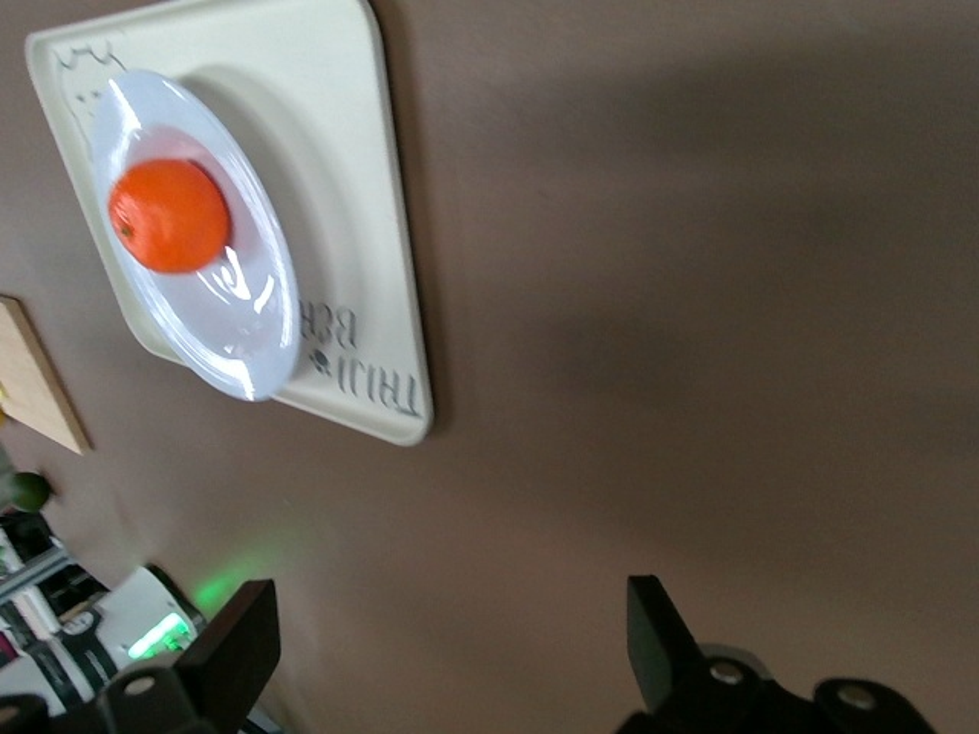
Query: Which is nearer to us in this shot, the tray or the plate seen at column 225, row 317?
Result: The tray
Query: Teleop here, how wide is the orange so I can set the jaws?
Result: 6.9 centimeters
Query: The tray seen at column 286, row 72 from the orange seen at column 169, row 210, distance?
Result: 11.6 centimeters
